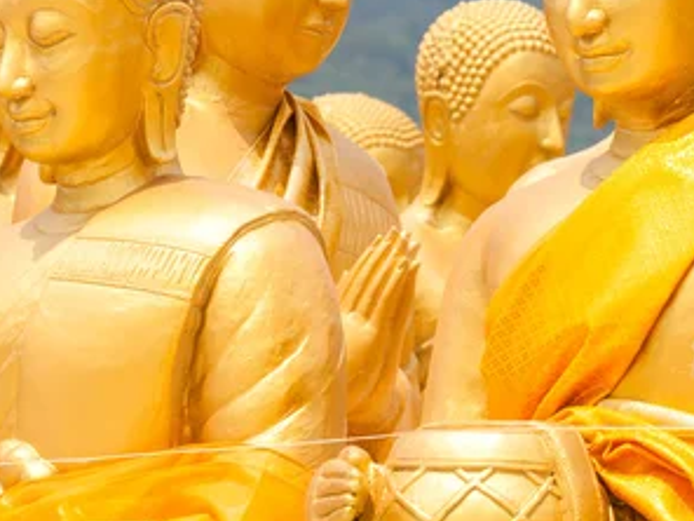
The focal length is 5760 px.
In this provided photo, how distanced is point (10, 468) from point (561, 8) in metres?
1.35

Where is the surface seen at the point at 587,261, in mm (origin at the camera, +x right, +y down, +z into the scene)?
(428, 2, 10257)

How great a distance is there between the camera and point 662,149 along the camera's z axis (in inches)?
411

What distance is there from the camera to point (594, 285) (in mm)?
10184

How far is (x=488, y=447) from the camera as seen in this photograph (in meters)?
9.51

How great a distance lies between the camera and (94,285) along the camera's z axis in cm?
1082

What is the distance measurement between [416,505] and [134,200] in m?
1.73

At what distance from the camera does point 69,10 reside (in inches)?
434

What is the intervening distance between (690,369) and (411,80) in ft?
58.9

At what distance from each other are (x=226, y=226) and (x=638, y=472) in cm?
129

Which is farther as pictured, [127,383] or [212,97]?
[212,97]

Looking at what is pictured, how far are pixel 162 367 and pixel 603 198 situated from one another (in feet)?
2.99

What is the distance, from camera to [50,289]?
1092 centimetres

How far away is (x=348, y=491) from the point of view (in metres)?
9.62

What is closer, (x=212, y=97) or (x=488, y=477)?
(x=488, y=477)

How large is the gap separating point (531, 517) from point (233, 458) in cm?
124

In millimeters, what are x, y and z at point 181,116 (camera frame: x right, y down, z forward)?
(-351, -306, 12228)

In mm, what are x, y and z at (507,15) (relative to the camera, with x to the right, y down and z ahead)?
(499, -761, 17867)

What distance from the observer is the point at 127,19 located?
36.5 ft

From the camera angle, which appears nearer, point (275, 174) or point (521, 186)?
point (521, 186)

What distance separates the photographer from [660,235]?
1013 cm
